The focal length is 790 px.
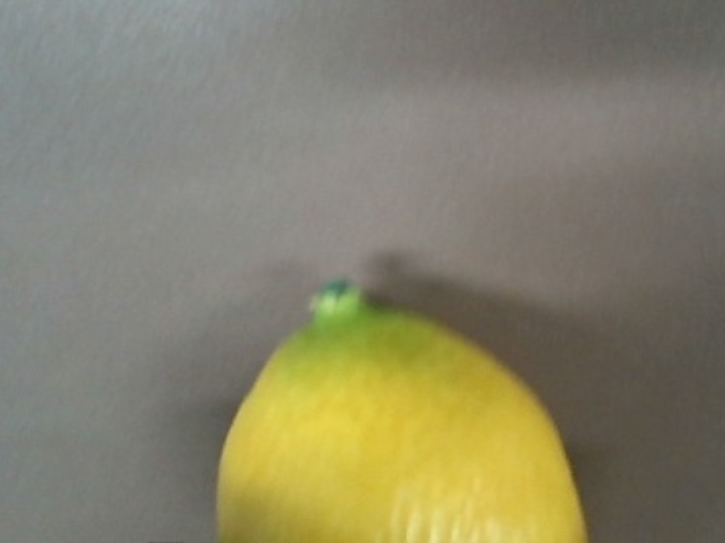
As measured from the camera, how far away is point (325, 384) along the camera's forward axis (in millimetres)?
135

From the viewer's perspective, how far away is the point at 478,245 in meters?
0.15

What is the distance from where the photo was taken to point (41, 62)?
146 millimetres

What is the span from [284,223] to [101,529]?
0.08 meters

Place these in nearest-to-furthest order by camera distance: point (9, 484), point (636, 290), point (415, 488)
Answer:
point (415, 488)
point (636, 290)
point (9, 484)

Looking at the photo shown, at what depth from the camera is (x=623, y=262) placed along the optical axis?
0.470 ft

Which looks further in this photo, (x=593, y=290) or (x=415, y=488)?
(x=593, y=290)

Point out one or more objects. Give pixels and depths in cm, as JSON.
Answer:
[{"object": "lemon", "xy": [403, 537], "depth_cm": 12.2}]

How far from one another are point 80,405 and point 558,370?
0.321ft

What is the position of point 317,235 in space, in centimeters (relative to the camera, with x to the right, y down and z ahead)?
(-0.8, -0.7, 15.1)

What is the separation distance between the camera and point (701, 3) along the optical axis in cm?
12.6

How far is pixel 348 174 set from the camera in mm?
145

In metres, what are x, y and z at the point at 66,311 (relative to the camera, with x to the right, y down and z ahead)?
(-0.057, 0.008, 0.163)

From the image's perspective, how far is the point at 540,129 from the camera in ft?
0.45

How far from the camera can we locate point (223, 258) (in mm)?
154

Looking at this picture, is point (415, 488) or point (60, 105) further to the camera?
point (60, 105)

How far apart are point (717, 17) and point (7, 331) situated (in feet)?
0.48
